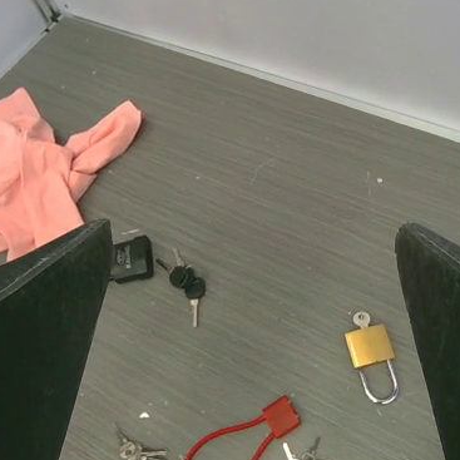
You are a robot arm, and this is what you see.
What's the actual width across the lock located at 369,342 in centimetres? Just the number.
4.7
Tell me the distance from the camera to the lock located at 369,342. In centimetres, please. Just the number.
56.1
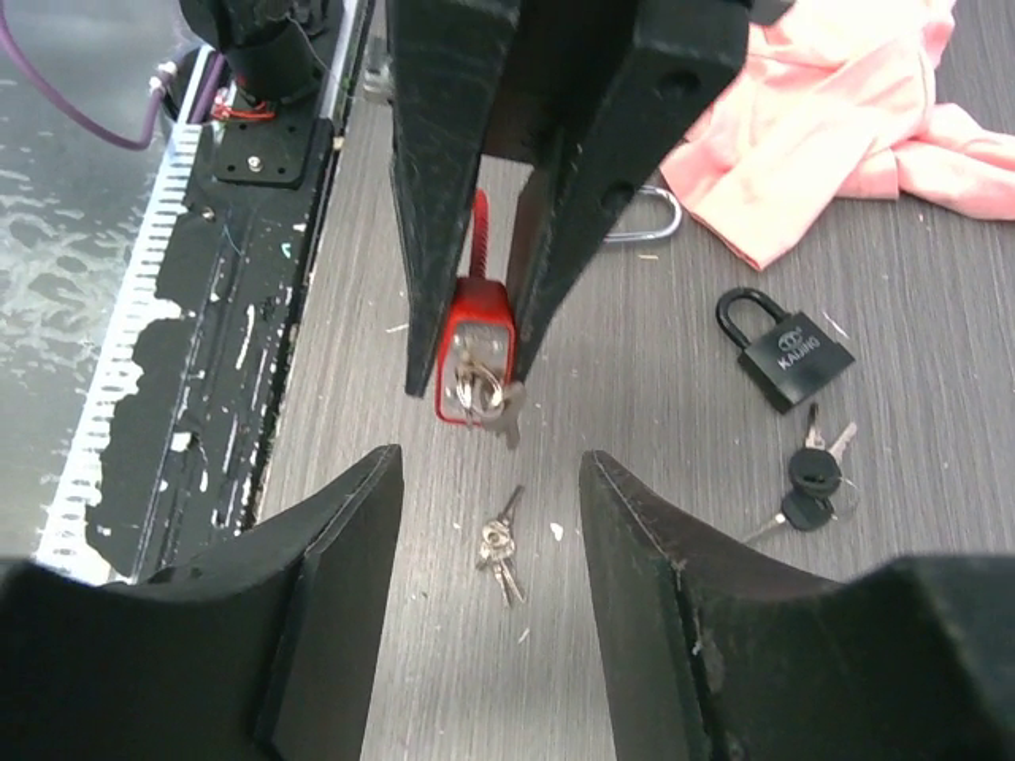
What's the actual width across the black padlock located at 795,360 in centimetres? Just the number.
5.3
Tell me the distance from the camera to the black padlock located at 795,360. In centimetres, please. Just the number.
39.6
